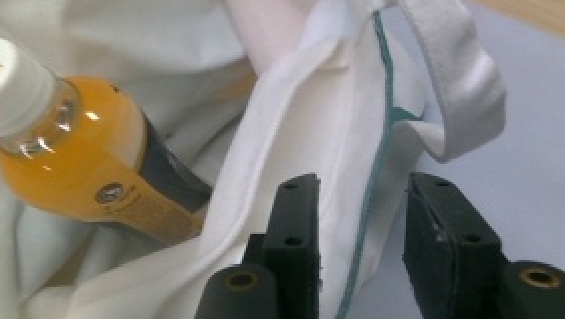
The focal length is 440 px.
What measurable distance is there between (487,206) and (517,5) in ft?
0.60

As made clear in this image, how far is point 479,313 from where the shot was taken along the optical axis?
0.242 ft

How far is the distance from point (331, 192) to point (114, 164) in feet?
0.28

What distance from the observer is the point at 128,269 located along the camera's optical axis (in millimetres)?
221

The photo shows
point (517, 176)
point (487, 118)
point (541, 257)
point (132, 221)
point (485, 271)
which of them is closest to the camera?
point (485, 271)

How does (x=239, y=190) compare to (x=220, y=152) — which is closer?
(x=239, y=190)

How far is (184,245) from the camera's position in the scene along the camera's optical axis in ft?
0.70

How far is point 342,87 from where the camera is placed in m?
0.17

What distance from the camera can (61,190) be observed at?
0.574 feet

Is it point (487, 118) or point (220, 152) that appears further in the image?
point (220, 152)

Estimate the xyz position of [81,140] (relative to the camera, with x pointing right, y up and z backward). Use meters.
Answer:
(-0.074, 0.007, -0.171)

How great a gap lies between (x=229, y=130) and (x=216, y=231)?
141mm

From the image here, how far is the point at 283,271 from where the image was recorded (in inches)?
3.03

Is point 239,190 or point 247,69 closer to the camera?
point 239,190

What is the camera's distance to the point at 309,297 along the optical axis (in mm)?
78

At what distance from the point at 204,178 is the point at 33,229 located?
0.334 feet

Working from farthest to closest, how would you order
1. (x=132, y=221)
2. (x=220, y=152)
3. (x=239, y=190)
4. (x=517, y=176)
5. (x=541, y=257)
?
(x=220, y=152) → (x=517, y=176) → (x=541, y=257) → (x=132, y=221) → (x=239, y=190)

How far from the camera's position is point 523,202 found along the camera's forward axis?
0.813 ft

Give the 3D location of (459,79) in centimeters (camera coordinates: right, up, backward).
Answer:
(4.6, 2.1, -11.2)

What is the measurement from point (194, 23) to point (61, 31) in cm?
7.0

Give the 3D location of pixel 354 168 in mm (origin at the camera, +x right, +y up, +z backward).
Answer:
(27, -3, -162)

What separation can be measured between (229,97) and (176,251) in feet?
0.40

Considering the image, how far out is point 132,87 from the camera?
25.6 cm
